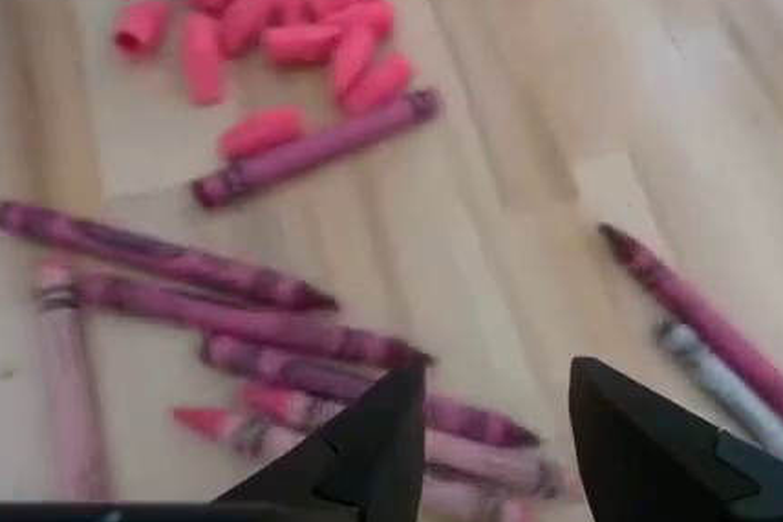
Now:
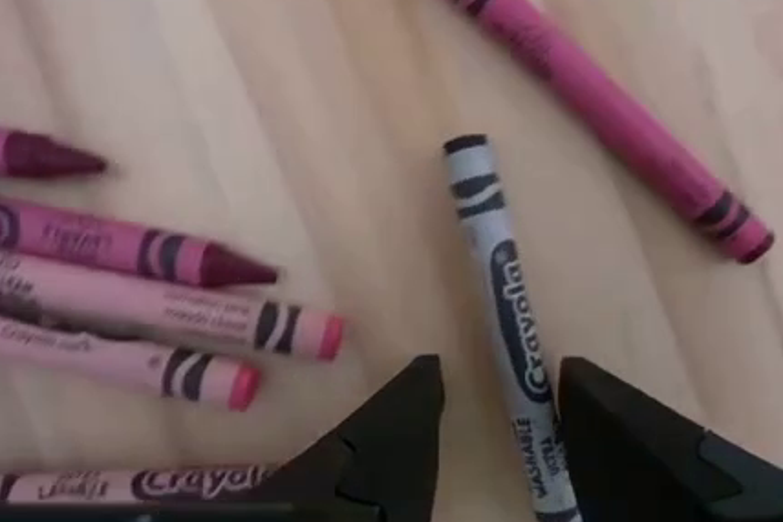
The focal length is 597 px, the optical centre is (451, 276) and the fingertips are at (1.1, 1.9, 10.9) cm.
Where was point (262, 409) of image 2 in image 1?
out of view
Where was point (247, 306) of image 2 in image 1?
[529, 464]
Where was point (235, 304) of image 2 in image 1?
[521, 462]
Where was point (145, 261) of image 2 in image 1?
[465, 426]
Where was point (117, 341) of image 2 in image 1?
[448, 482]
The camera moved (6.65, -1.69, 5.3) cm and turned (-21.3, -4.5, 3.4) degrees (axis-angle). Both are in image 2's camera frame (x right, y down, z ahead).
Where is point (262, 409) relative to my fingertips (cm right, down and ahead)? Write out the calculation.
Same point in image 1: out of view, so can't triangulate
Depth by eye ≈ 10.4 cm
Right of the camera = (x - centre x) · depth / focal length = (262 - 451) · 10.4 / 597 = -3.3 cm
Down from the camera = (y - centre y) · depth / focal length = (409 - 276) · 10.4 / 597 = 2.3 cm
From the fingertips = (right, down, depth) - fingertips = (-3.3, 2.3, 10.4) - (1.1, 1.9, 10.9) = (-4.4, 0.4, -0.5) cm
If I closed now, would that point be between the fingertips? maybe
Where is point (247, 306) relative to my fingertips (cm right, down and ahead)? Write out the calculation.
Same point in image 1: (529, 464)
Lens distortion: small
With the camera's turn undone = (529, 464) rotated by (21.3, 4.5, -3.4) degrees = (578, 231)
Disparity in x = 578 - 247 = 331 px
Pixels from centre = 578 - 451 = 127 px
Depth = (focal length · move right - pixels from centre · move ahead) / disparity = (597 · 6.65 - 127 · 5.3) / 331 = (3970.05 - 673.1) / 331 = 3296.95 / 331 = 10.0 cm
Right of the camera = (x - centre x) · depth / focal length = (247 - 451) · 10.0 / 597 = -3.4 cm
Down from the camera = (y - centre y) · depth / focal length = (306 - 276) · 10.0 / 597 = 0.5 cm
From the fingertips = (right, down, depth) - fingertips = (-3.4, 0.5, 10.0) - (1.1, 1.9, 10.9) = (-4.5, -1.4, -0.9) cm
If I closed now, would that point be between the fingertips? maybe
